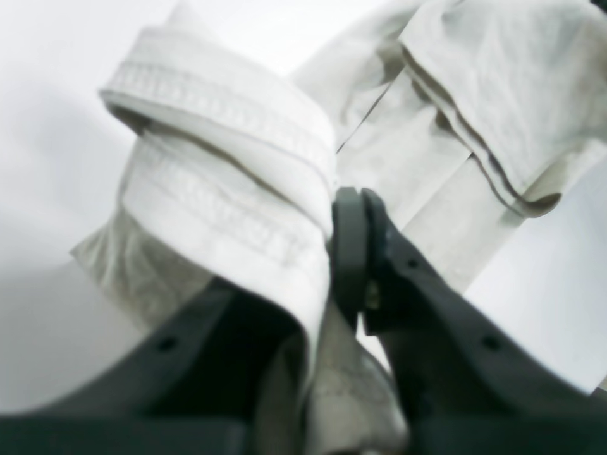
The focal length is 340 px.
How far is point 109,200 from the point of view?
0.674 feet

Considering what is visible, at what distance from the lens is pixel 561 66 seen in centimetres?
23.2

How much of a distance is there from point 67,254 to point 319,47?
0.627 feet

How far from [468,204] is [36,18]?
283 mm

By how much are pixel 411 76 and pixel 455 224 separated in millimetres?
101

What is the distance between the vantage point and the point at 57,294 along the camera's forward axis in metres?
0.20

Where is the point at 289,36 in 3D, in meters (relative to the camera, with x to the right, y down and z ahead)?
(-0.008, -0.118, 0.214)

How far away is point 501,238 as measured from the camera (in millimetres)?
225

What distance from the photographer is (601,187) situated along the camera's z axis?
0.24m

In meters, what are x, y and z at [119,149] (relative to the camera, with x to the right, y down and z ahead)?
(-0.104, -0.045, 0.207)

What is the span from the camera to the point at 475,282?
0.725ft

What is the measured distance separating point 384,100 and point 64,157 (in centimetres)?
19.1

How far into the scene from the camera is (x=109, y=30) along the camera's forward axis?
0.21 meters

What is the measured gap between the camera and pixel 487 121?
222 millimetres
